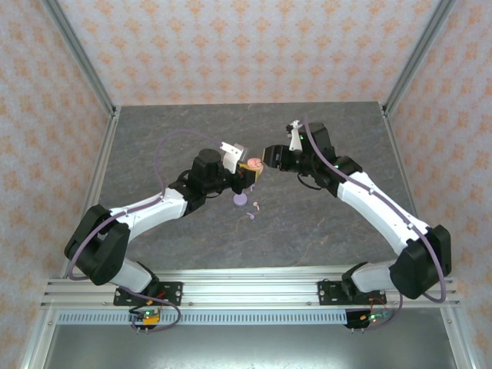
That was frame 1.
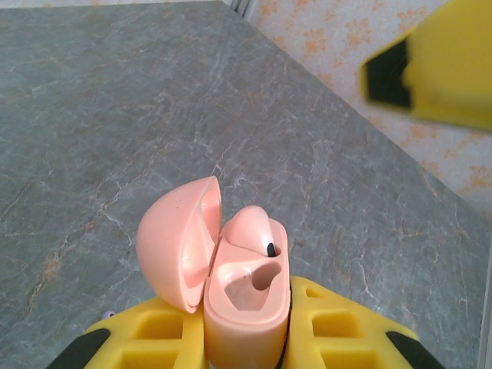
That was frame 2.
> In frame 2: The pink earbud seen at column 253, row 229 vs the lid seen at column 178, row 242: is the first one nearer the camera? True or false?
false
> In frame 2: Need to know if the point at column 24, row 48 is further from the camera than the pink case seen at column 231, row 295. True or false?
true
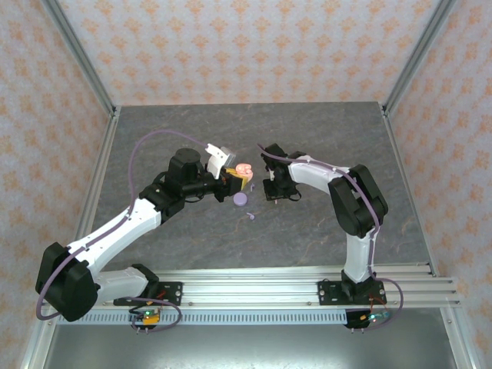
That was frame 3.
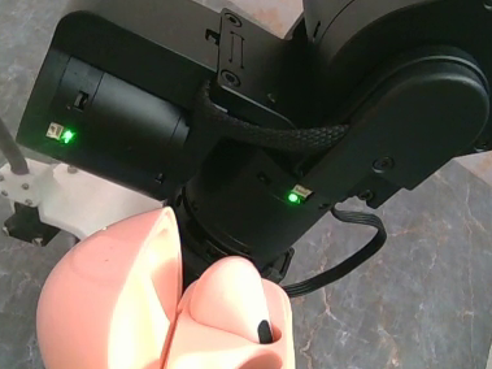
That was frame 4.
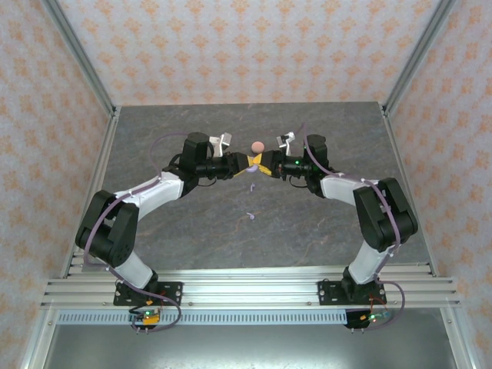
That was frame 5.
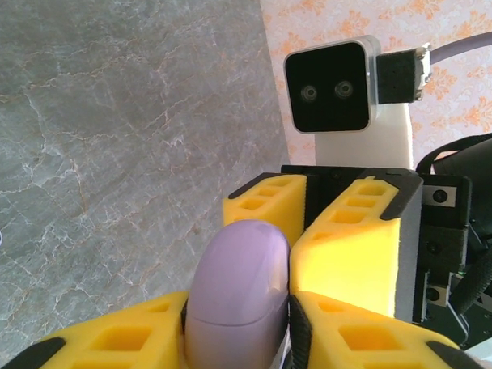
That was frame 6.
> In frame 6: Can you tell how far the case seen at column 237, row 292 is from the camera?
72 mm or so.
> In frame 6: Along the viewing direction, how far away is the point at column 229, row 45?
I'd estimate 484 mm.
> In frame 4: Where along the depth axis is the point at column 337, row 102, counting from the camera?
Around 157 mm.
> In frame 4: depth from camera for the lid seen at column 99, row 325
Roughly 61 mm.
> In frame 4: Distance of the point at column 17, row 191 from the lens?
The point at column 17, row 191 sits about 239 mm away.
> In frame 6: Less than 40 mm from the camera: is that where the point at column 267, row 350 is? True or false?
false
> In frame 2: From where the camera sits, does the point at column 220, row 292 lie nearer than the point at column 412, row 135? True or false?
true
